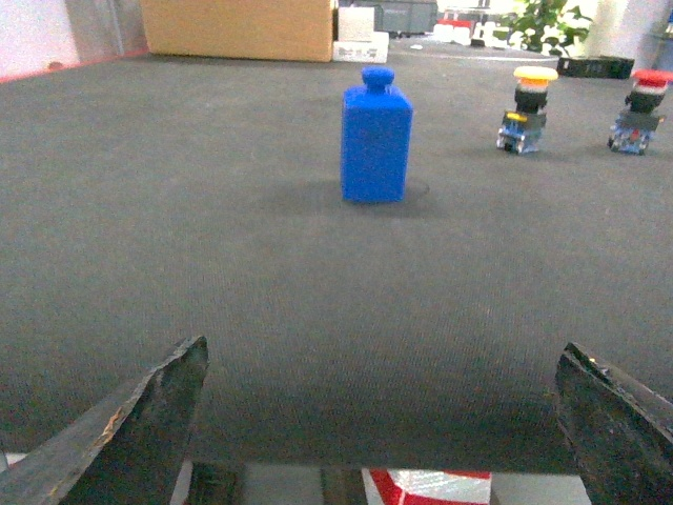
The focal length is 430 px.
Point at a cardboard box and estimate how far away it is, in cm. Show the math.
Location: (355, 20)
Edges: (338, 24), (373, 24)
Size in the image = 373 - 338 = 35 px
Physical size ≈ 9.0 cm
Depth = focal length * physical size / size in the image = 430 * 9.0 / 35 = 110.6 cm
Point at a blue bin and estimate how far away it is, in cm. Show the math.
Location: (376, 110)
Edges: (371, 202), (380, 67)
Size in the image = sqrt((380 - 371)^2 + (202 - 67)^2) = 135 px
Physical size ≈ 9.4 cm
Depth = focal length * physical size / size in the image = 430 * 9.4 / 135 = 29.9 cm
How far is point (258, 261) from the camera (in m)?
0.25
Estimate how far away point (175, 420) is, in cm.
8.5
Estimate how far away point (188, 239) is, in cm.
27.2
